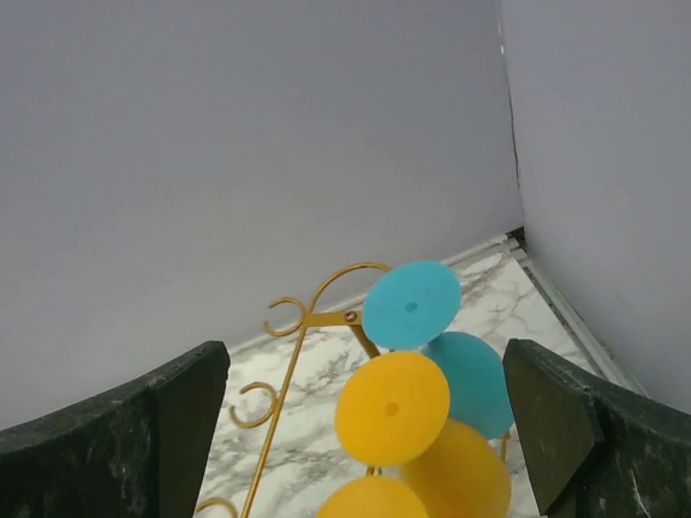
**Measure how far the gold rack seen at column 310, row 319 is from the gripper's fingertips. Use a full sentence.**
The gold rack lies roughly 22.2 cm from the fingertips.

